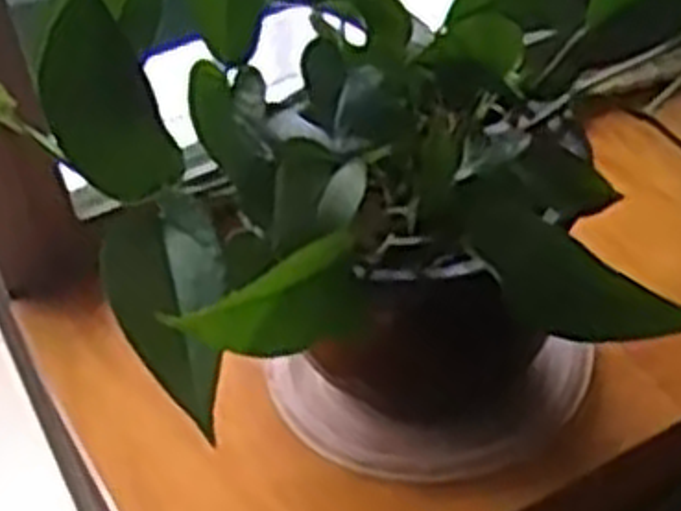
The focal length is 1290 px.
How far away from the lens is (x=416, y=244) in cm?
56.9

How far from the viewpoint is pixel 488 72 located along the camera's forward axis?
564mm

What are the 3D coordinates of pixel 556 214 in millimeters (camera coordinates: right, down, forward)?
(97, -18, 574)

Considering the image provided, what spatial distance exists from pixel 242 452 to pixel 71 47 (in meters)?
0.24

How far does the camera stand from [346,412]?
2.164ft

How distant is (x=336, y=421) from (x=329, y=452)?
0.02m

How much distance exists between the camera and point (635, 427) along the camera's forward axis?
659 millimetres

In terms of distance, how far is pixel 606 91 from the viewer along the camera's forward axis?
2.759ft

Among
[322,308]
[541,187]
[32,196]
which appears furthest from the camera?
[32,196]

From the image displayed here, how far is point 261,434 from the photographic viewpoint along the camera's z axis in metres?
0.69

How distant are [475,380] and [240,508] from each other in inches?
5.35

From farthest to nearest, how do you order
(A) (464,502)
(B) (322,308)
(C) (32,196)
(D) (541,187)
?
(C) (32,196), (A) (464,502), (D) (541,187), (B) (322,308)

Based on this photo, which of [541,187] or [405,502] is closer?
[541,187]

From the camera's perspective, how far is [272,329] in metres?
0.49

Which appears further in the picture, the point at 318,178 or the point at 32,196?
the point at 32,196

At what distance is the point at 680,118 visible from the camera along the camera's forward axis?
2.710ft

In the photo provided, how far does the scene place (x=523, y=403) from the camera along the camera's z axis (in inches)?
26.06

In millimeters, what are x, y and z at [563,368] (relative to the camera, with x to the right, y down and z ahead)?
(117, 59, 668)

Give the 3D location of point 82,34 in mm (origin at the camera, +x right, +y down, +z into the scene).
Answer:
(-105, -91, 542)

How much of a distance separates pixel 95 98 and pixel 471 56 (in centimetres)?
16.2

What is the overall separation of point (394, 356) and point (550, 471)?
0.10 metres

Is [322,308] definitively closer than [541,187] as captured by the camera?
Yes

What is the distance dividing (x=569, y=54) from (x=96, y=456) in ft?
1.02
